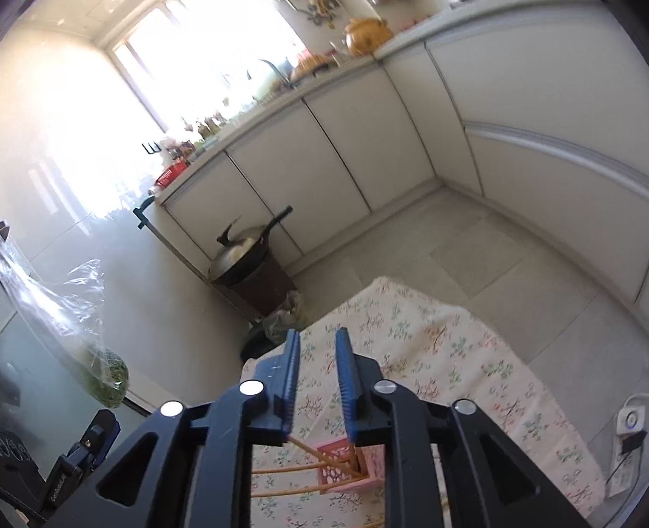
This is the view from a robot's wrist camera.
[request] Estimate the camera's range to point [273, 59].
[reply] 1.159 m
[request] Would you say point [172, 183] sits under 0.6 m away from the camera? (Y/N)
[reply] N
[request] What's the spatial distance between point [343, 220] and point [172, 183]?
[reply] 0.838 m
[request] I want to know how far point [343, 220] is from the camera.
[reply] 1.279 m
[request] Estimate how far from the lens point [182, 218] is.
[reply] 1.099 m
[request] How far back from the lens is point [378, 135]?
[reply] 1.080 m
